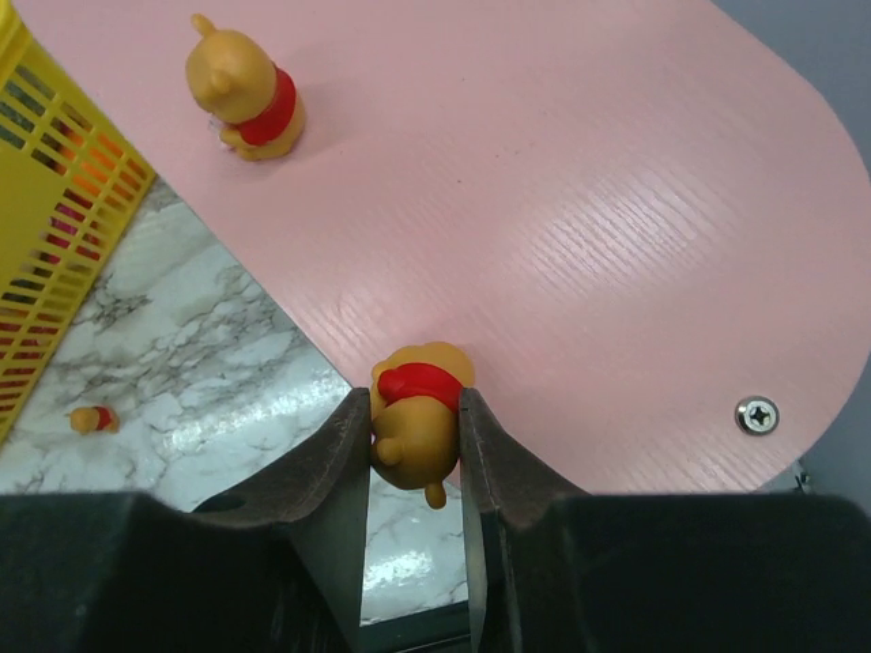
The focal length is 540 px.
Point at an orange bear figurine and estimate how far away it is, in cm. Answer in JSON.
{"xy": [418, 384], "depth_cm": 14.4}
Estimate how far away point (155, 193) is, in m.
0.593
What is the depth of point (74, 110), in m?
0.449
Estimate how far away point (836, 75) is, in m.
0.356
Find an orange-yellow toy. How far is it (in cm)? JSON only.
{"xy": [234, 80], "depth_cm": 15.6}
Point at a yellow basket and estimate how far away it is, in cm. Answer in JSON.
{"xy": [74, 180], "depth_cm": 48.4}
